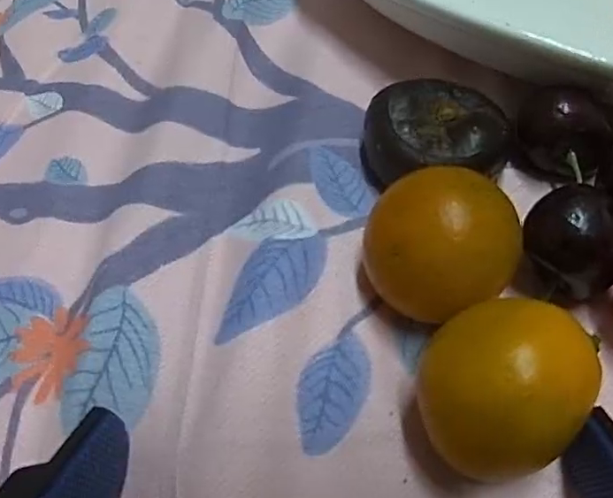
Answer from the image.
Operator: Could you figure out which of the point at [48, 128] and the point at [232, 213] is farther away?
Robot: The point at [48, 128]
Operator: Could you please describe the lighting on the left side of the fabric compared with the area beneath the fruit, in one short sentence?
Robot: The left side of the fabric is fairly evenly lit, while soft shadows fall beneath the fruit.
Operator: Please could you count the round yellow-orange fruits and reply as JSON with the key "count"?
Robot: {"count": 2}
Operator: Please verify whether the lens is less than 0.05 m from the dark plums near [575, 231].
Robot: No
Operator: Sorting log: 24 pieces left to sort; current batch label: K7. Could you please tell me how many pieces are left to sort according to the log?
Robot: 24 pieces
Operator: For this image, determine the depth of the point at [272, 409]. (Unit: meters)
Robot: 0.118 m
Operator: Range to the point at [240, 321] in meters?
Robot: 0.130 m
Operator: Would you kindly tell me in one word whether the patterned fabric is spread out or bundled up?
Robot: Spread
